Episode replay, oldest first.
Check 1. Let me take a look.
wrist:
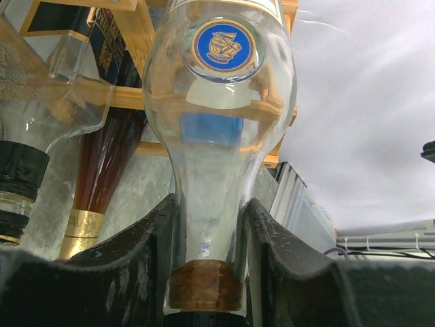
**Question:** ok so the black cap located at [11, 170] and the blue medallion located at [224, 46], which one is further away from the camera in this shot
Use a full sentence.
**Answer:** Between the black cap located at [11, 170] and the blue medallion located at [224, 46], the one lying at greater depth is the black cap.

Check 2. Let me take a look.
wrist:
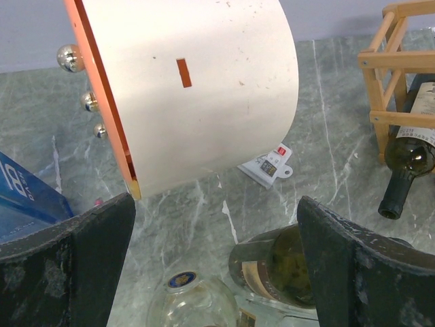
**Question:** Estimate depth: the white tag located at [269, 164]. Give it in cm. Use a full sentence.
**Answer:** From where the picture was taken, the white tag located at [269, 164] is about 47.6 cm away.

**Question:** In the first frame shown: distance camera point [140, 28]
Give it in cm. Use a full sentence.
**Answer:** Point [140, 28] is at a depth of 17.9 cm.

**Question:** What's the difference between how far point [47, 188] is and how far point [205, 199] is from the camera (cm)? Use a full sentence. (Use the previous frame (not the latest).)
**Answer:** The depth offset of point [47, 188] relative to point [205, 199] is 19.2 cm.

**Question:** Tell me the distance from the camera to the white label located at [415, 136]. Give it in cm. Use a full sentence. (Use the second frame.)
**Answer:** The white label located at [415, 136] lies at roughly 42.2 cm from the camera.

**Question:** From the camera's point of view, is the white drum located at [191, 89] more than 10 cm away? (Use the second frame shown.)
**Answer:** Yes

